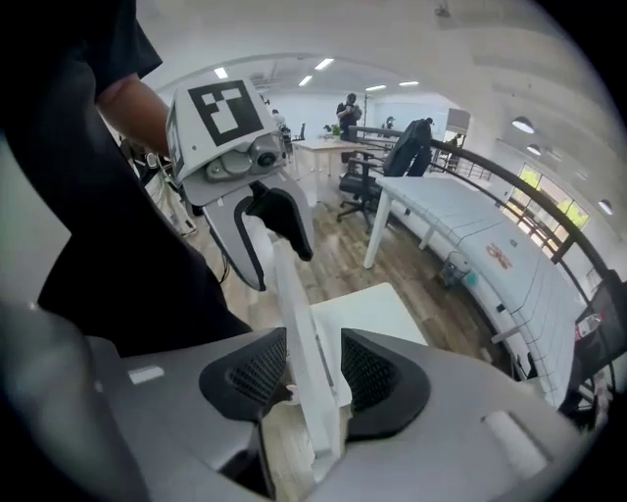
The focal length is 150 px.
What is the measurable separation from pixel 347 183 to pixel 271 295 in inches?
50.23

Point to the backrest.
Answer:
(304, 343)

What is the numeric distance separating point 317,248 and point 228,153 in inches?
51.58

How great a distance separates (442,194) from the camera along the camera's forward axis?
601 mm

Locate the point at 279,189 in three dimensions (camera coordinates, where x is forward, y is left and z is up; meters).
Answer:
(0.147, 0.036, 0.068)

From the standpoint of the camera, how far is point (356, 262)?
1.269 m

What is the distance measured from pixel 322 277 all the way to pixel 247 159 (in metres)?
1.108

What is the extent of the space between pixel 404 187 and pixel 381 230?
347mm

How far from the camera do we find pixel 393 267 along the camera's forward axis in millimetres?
1201

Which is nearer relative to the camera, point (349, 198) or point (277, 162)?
point (277, 162)

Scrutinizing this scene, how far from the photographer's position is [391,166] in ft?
3.587

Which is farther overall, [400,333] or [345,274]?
[345,274]

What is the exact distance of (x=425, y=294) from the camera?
1000mm

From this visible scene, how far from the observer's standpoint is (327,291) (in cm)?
109.4

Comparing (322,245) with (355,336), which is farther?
(322,245)

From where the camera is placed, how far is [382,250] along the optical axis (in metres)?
1.340

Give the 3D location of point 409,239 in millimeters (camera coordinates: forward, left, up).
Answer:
(1414, -1029, 156)

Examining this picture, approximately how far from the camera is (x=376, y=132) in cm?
158.2
